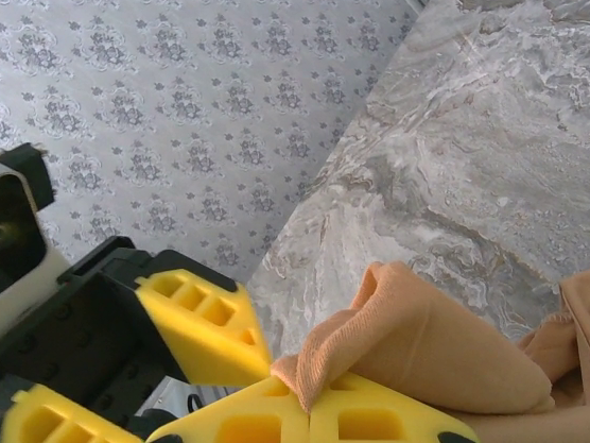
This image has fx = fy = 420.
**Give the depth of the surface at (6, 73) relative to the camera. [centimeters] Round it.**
About 56 cm.

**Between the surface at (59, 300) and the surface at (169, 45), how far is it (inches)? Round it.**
It comes to 22 in.

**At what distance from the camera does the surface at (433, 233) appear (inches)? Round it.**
About 17 in.

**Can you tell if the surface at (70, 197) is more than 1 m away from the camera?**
No.

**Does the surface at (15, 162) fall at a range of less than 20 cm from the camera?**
Yes.

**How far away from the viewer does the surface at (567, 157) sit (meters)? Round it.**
Close to 0.34 m.

